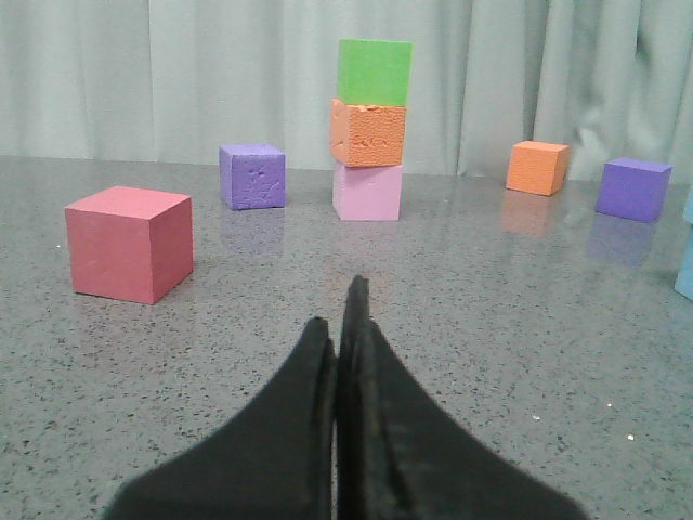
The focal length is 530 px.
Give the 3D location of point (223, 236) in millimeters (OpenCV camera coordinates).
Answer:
(-114, 1, 490)

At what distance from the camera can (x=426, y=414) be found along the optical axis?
7.5 cm

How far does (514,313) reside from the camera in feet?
1.231

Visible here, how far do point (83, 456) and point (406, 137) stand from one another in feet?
2.069

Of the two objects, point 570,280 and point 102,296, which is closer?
point 102,296

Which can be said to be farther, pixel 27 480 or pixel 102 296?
pixel 102 296

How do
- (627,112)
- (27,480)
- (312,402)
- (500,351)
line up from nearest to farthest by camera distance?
1. (312,402)
2. (27,480)
3. (500,351)
4. (627,112)

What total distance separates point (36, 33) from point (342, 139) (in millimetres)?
472

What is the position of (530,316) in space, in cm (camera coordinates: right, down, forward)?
(12.7, 5.6, 37.1)

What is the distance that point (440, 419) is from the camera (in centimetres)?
7.5

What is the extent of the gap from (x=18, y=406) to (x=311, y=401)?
240 mm

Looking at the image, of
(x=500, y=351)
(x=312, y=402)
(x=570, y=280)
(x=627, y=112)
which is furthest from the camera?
(x=627, y=112)

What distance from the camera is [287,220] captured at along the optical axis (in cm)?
54.5

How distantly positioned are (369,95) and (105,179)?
35.6 cm

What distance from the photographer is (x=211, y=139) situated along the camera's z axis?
0.761 meters

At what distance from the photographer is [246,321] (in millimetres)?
343

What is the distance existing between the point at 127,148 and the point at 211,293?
1.529 ft

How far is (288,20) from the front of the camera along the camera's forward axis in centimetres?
71.5

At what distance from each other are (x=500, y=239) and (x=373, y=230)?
4.96 inches

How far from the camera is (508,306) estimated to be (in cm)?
38.6

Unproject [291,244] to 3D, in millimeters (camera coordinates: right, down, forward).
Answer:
(-50, 8, 481)

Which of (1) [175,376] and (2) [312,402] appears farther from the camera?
(1) [175,376]

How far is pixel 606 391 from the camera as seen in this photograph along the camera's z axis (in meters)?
0.293
